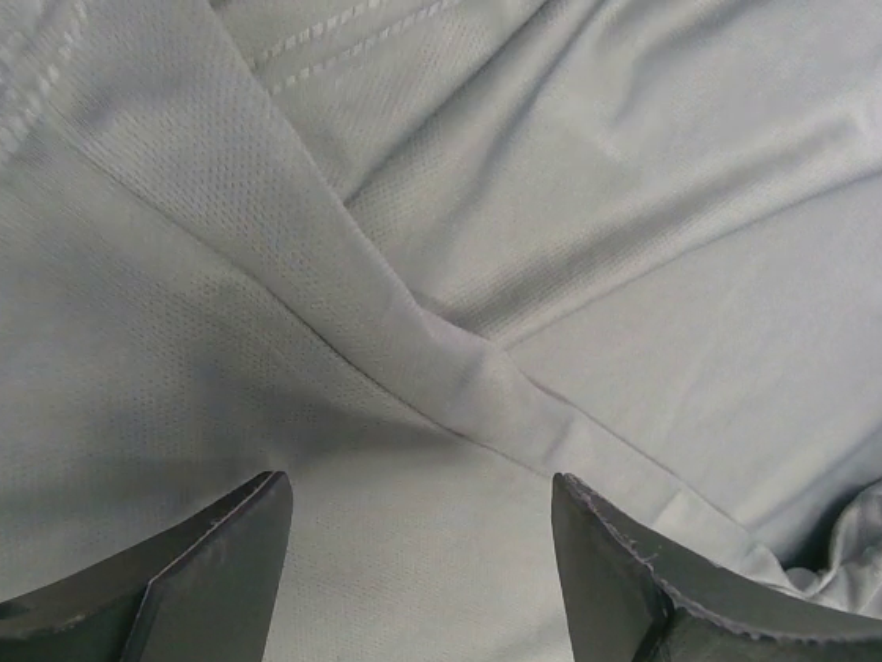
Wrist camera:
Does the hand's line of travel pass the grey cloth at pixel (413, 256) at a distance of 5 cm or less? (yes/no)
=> yes
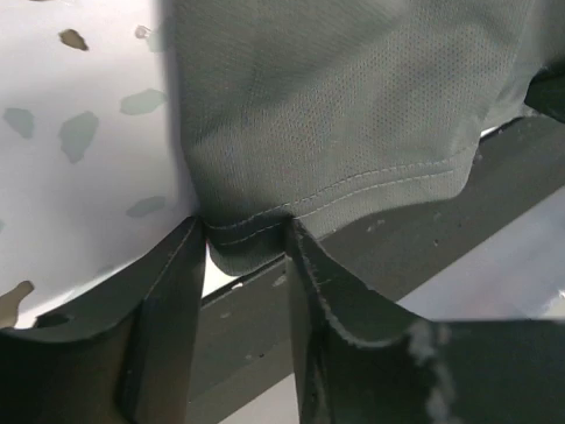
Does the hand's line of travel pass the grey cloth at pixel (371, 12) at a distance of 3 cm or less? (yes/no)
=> no
